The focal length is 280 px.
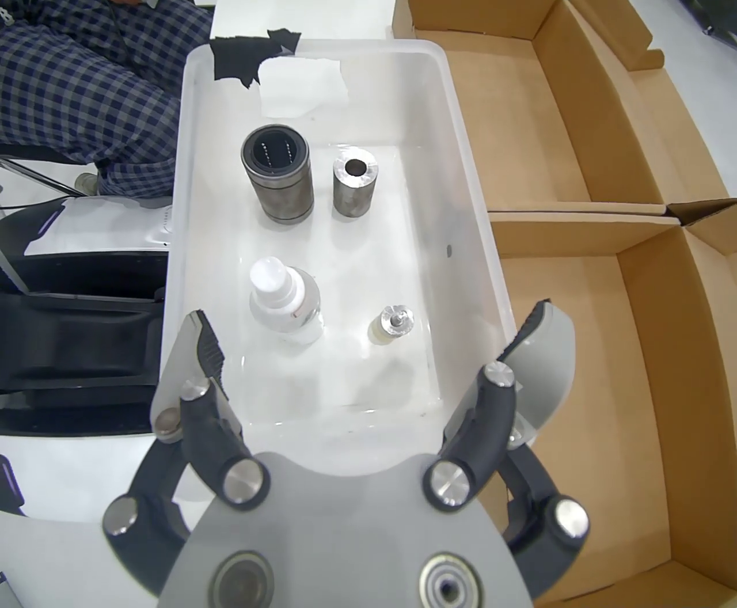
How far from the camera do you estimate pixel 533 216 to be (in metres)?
0.209

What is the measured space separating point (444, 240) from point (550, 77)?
0.323 m

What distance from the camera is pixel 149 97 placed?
1.314ft

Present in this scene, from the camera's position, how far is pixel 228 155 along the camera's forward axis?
0.276m

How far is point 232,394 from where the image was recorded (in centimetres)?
23.0

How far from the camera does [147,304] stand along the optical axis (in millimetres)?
552

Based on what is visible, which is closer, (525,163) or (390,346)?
(390,346)

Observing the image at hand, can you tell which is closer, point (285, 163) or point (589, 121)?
point (285, 163)

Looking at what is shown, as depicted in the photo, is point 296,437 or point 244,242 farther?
point 244,242

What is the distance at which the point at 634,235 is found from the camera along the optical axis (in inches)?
9.47

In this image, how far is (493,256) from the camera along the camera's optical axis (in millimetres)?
167

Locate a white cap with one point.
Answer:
(285,300)

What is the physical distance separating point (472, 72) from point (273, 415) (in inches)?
17.89

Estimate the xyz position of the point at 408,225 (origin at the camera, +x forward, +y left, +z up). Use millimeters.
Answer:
(277, -53, 69)

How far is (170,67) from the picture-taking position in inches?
18.17

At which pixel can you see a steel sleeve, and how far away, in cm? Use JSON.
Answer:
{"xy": [355, 179], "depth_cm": 22.7}

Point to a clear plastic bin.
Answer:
(472, 190)

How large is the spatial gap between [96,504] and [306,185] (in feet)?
1.872

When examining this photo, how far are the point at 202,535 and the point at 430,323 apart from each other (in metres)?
0.227

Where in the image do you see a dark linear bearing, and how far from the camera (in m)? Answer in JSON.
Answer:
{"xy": [277, 173], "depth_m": 0.202}

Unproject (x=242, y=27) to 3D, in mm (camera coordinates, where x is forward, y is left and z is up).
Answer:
(334, 145, 345)
